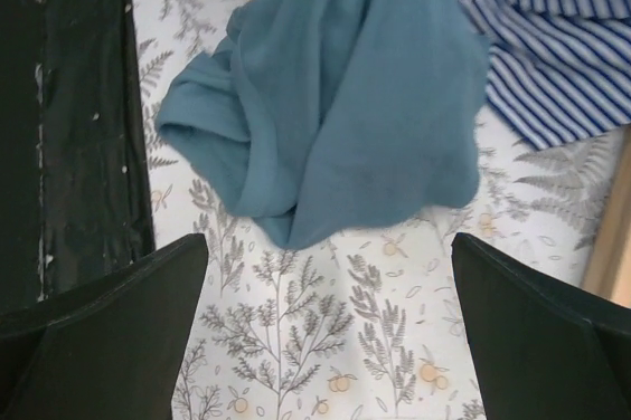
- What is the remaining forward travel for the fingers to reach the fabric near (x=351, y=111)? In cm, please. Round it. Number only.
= 11
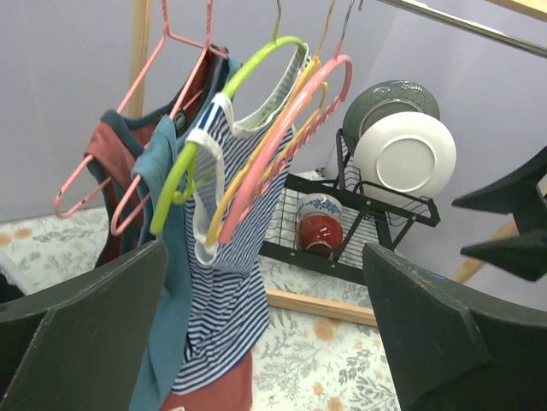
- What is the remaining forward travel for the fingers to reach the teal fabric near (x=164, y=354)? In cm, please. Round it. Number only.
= 7
